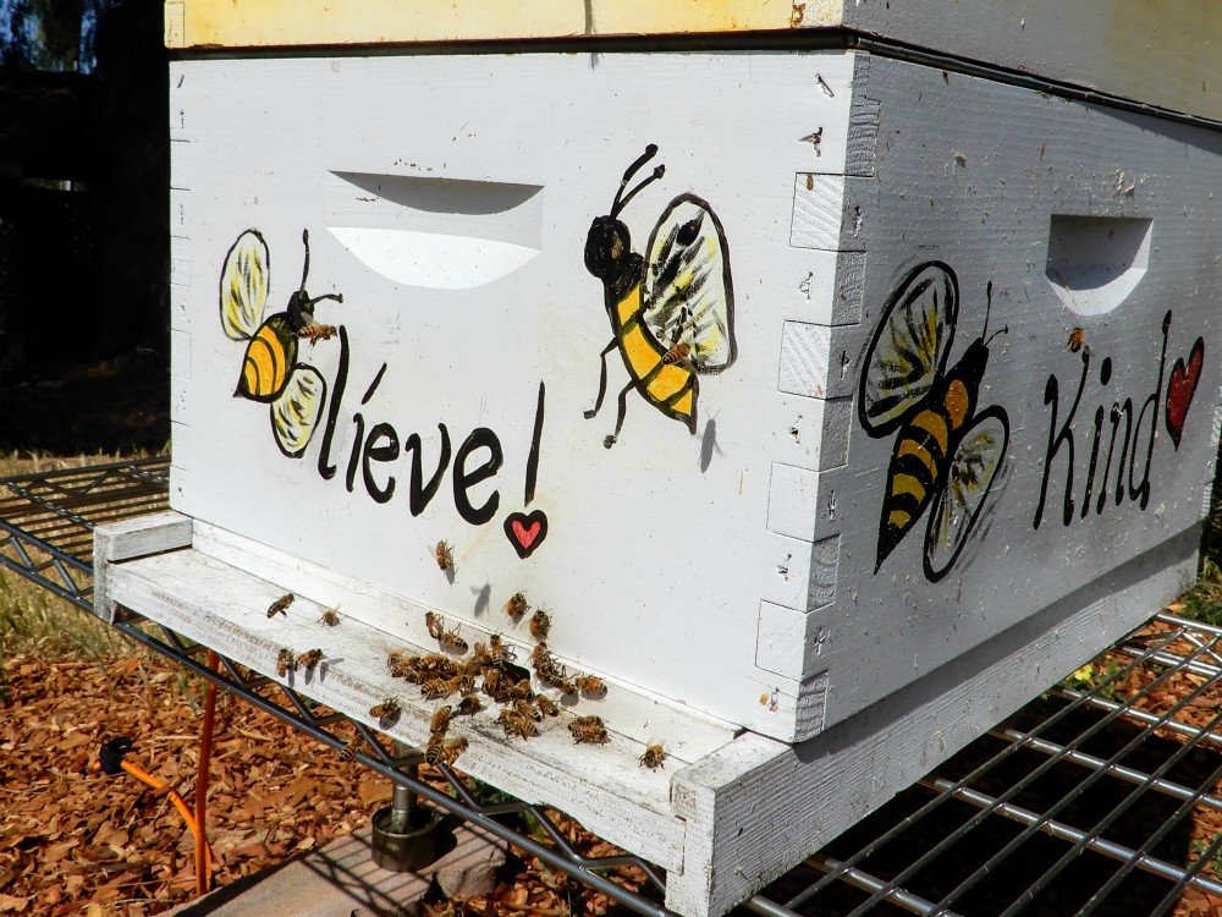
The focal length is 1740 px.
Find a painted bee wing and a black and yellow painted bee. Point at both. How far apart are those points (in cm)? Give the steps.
Painted bee wing: at (691, 285), depth ≈ 69.5 cm
Black and yellow painted bee: at (931, 418), depth ≈ 73.3 cm
Offset in the image plane ≈ 11.6 cm
Depth offset = 73.3 − 69.5 = 3.8 cm
Distance = √(offset in the image plane² + depth offset²) = √(11.6² + 3.8²) = 12.2 cm
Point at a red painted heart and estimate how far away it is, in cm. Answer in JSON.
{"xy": [1183, 389], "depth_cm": 97.5}
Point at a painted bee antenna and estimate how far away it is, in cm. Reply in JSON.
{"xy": [628, 176], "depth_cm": 70.9}
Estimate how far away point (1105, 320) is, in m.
0.863
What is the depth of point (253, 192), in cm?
88.0
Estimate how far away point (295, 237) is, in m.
0.863
